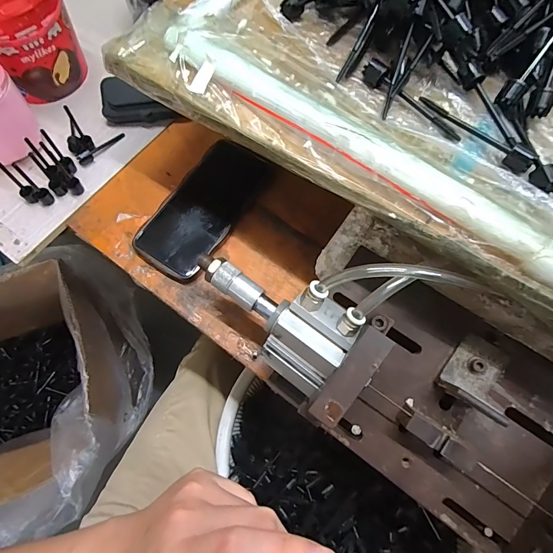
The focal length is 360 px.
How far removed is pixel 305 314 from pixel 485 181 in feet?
0.49

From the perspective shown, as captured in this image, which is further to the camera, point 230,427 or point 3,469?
point 3,469

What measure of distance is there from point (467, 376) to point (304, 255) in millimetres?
176

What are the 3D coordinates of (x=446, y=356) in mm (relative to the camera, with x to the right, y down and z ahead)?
(135, 64, 298)

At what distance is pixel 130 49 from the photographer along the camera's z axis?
27.6 cm

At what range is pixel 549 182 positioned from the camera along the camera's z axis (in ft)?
0.78

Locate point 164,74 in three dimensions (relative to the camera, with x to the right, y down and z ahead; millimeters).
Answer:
(-89, -158, 270)

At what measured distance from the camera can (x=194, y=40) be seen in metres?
0.26

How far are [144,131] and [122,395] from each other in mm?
475

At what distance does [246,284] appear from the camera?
286mm

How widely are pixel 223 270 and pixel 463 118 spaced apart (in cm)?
20.8

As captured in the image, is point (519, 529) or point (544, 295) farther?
point (519, 529)

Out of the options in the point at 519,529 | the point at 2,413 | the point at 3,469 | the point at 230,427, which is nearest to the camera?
the point at 519,529

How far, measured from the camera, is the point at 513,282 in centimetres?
22.5

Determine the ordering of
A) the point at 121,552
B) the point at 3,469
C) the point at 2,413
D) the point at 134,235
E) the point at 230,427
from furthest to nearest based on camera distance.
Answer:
the point at 2,413
the point at 3,469
the point at 230,427
the point at 134,235
the point at 121,552

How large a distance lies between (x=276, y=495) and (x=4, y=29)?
60.2 centimetres

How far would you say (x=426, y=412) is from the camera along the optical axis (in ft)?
0.97

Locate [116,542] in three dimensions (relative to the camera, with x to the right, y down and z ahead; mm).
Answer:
(-100, 165, 218)

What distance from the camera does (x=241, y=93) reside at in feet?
0.84

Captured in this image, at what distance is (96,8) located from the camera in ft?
1.94

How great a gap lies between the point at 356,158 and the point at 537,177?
0.12 m

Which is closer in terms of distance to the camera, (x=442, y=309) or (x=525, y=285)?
(x=525, y=285)

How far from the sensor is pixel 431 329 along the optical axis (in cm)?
30.5
